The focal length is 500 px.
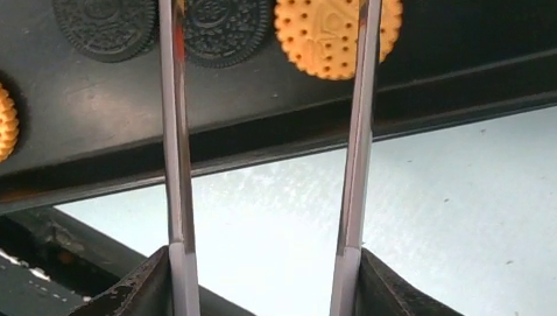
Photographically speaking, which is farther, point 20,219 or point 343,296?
point 20,219

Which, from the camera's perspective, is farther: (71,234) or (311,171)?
(71,234)

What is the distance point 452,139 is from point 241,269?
11.6 centimetres

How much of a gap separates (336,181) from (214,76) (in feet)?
0.23

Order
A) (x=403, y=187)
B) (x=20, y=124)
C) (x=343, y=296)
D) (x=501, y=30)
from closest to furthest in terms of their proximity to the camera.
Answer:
(x=343, y=296) → (x=501, y=30) → (x=403, y=187) → (x=20, y=124)

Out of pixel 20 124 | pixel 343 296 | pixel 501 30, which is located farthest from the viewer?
pixel 20 124

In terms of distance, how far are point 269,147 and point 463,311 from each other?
0.12 metres

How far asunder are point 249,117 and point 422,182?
81 millimetres

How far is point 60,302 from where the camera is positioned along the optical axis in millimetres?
269

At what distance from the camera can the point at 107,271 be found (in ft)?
0.90

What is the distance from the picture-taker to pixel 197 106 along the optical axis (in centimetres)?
22.5

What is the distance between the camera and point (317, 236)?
0.23 metres

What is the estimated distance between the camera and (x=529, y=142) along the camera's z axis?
208 mm

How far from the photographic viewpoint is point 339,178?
22.6 centimetres

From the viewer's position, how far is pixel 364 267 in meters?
0.13

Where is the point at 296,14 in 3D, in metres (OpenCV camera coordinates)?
(0.007, -0.055, 0.199)

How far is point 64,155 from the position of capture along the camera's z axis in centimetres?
24.3

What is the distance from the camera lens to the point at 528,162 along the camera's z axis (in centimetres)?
21.0

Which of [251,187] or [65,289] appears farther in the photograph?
[65,289]

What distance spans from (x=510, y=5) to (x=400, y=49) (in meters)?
0.04

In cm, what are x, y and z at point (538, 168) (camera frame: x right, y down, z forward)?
(10.8, 0.5, 21.0)

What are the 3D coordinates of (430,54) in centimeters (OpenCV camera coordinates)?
(6.0, -4.1, 20.4)

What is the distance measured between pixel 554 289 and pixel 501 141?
0.244 ft
